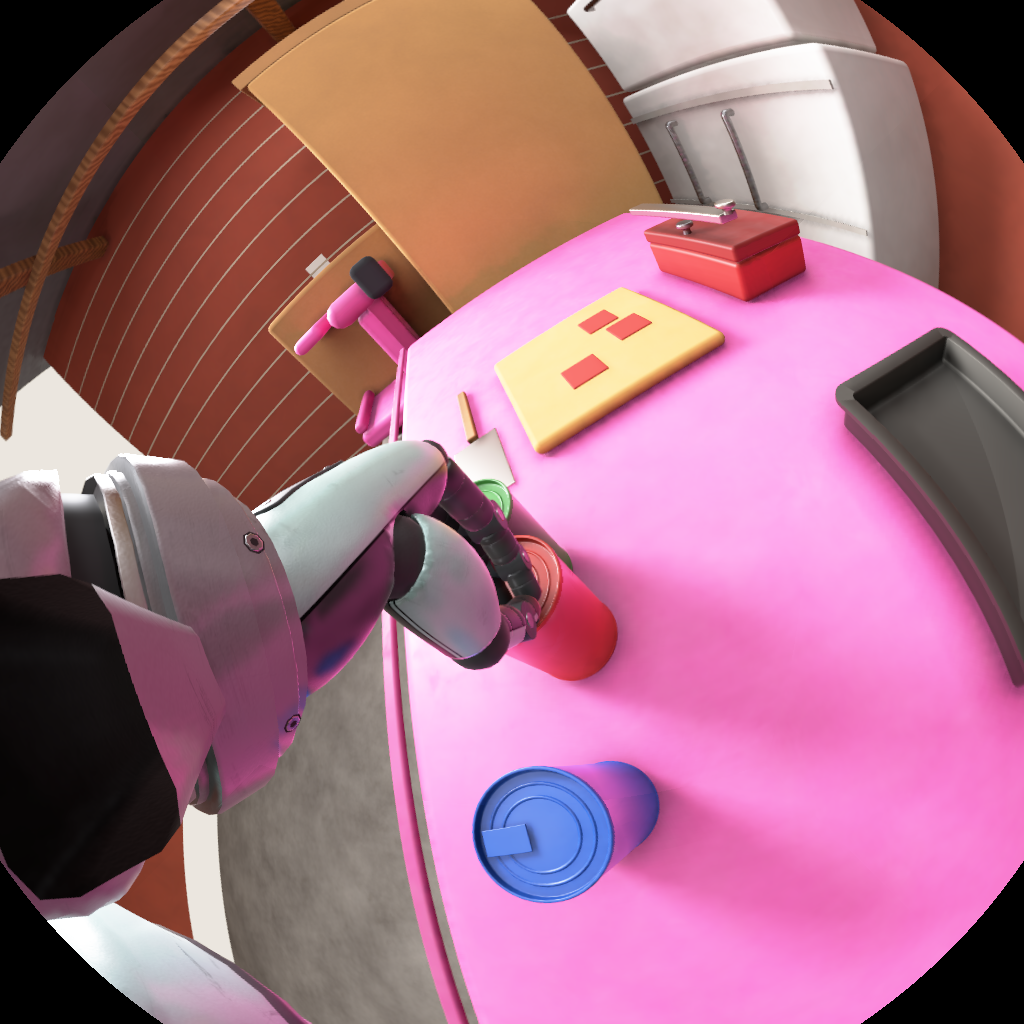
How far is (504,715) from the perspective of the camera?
261 mm

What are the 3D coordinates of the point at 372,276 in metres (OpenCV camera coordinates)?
(-0.448, -0.757, 0.977)

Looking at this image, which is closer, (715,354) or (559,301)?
(715,354)

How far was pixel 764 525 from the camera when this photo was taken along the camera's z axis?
0.230 metres

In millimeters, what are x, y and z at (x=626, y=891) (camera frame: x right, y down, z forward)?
(71, 236, 138)

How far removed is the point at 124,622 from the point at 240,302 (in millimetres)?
2570

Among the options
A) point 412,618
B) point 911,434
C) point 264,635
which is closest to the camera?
point 264,635

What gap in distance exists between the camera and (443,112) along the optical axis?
25.76 inches

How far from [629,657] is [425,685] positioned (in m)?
0.190

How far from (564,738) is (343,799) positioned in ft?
5.199

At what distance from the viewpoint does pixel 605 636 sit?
23.3 centimetres

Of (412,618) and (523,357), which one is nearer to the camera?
(412,618)

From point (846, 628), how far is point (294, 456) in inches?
114.05

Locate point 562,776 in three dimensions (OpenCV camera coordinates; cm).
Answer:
(2.2, 11.3, 13.1)

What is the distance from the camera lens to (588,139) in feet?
2.559

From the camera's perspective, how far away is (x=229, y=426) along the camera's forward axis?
206.8cm

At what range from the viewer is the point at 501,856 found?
0.386 feet

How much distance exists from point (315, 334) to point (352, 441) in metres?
1.398

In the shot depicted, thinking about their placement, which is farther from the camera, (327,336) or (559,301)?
(327,336)

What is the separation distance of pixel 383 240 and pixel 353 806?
230.7 centimetres

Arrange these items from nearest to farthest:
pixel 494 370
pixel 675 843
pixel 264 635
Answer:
pixel 264 635, pixel 675 843, pixel 494 370

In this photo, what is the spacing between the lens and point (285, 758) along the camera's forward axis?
144.6 cm

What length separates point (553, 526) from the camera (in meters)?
0.343
